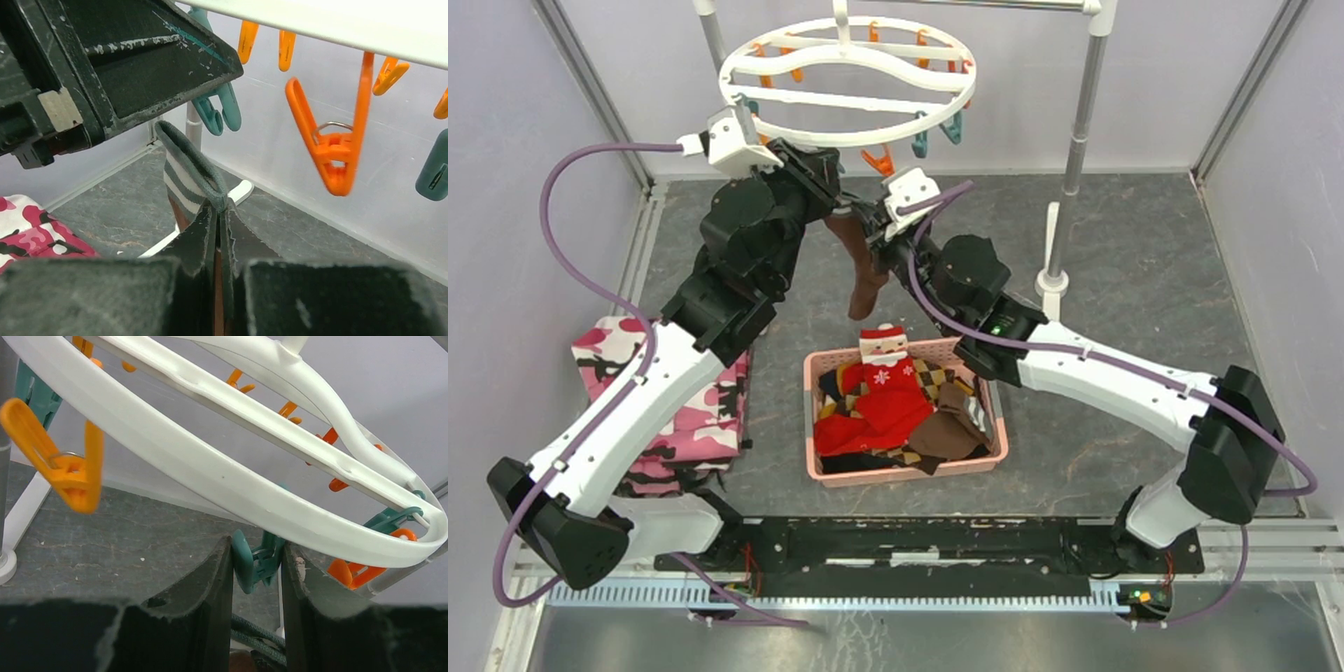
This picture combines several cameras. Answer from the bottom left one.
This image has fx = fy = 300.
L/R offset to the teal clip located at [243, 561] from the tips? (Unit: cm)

0.7 centimeters left

